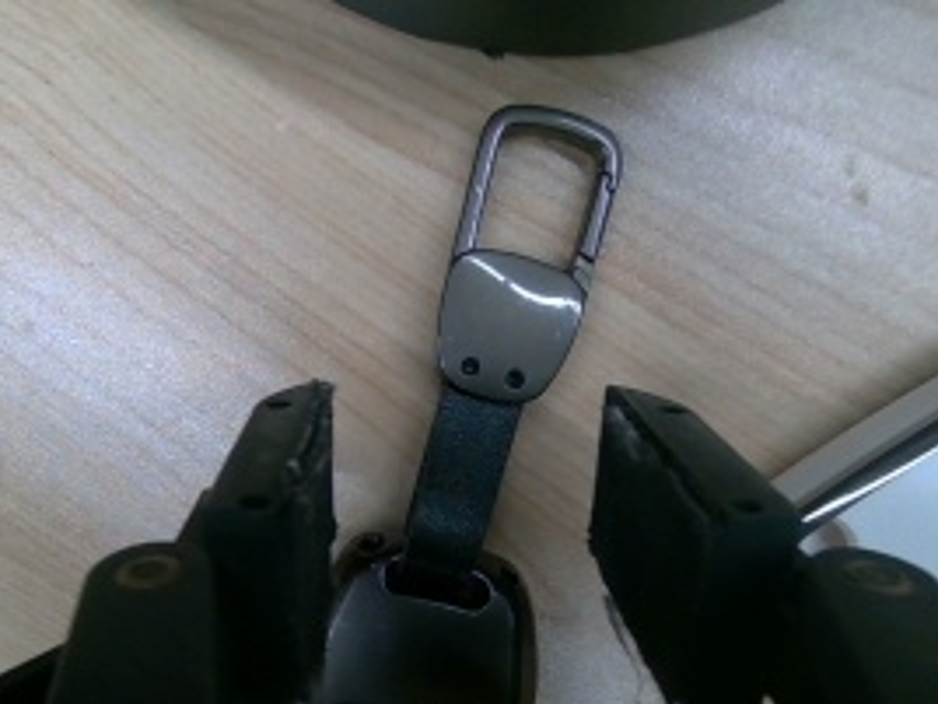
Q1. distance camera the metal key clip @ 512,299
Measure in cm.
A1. 9.4 centimetres.

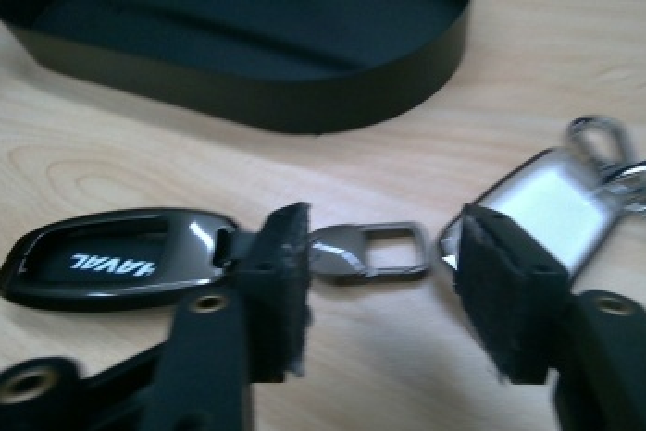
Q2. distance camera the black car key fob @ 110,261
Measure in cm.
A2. 14.1 centimetres.

